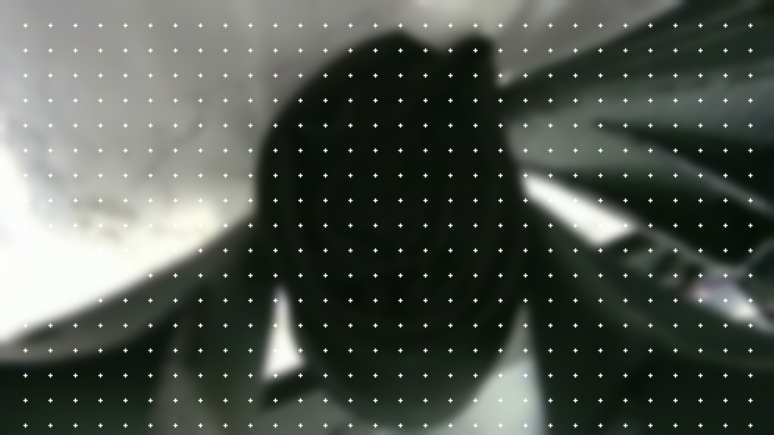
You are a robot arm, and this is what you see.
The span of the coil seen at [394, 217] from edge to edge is 2.1 inches.
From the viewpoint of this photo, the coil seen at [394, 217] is 5.1 inches away.
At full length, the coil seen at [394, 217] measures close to 3.2 inches.
